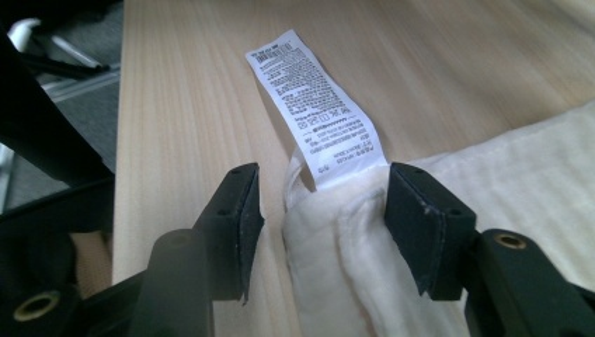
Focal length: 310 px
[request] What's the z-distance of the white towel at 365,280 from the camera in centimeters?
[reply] 10.2 centimeters
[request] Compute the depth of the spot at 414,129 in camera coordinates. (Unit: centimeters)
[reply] 12.6 centimeters
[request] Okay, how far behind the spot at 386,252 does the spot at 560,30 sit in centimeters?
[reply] 3.2 centimeters
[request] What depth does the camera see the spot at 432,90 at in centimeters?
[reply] 13.3 centimeters
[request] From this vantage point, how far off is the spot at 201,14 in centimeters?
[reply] 18.3 centimeters
